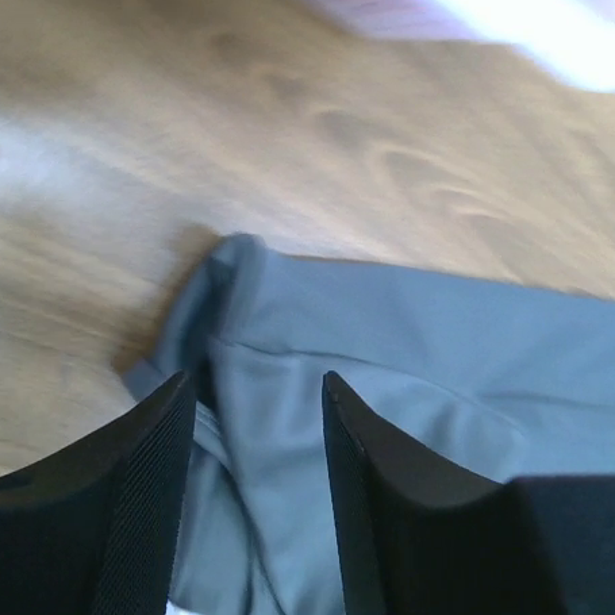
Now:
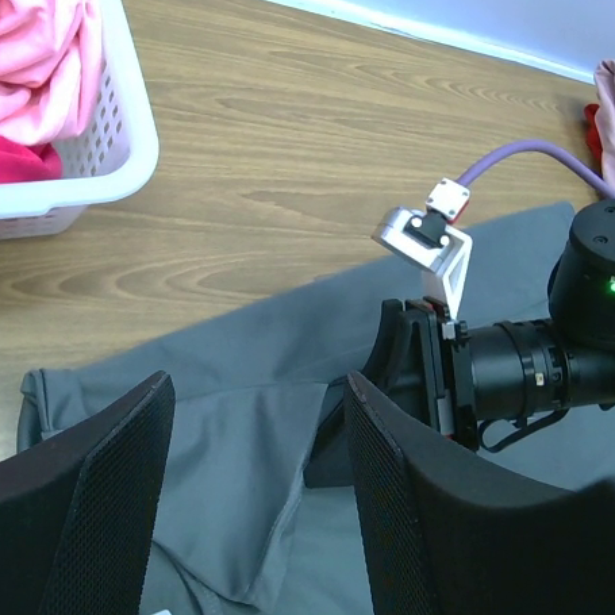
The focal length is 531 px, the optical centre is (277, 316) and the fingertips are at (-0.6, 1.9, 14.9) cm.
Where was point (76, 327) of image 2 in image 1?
[305, 189]
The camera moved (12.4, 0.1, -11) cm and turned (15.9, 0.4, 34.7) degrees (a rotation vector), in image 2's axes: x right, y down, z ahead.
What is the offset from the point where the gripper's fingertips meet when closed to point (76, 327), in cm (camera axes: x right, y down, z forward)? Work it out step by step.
Match in image 1: (305, 189)
Lens distortion: small
Corrected for the turn = (305, 189) rotated by (-15.9, -0.4, -34.7) degrees = (268, 338)
Disparity in x = 268 - 76 = 192 px
Pixels from centre = 268 - 277 = -9 px
Depth = (focal length · move right - pixels from centre · move ahead) / disparity = (531 · 12.4 - (-9) · (-11)) / 192 = (6584.4 - 99) / 192 = 6485.4 / 192 = 33.8 cm
Right of the camera = (x - centre x) · depth / focal length = (76 - 277) · 33.8 / 531 = -12.8 cm
Down from the camera = (y - centre y) · depth / focal length = (327 - 316) · 33.8 / 531 = 0.7 cm
From the fingertips = (right, down, depth) - fingertips = (-12.8, 0.7, 33.8) - (-0.6, 1.9, 14.9) = (-12.2, -1.2, 18.9) cm
Would the fingertips close on that exact spot? no
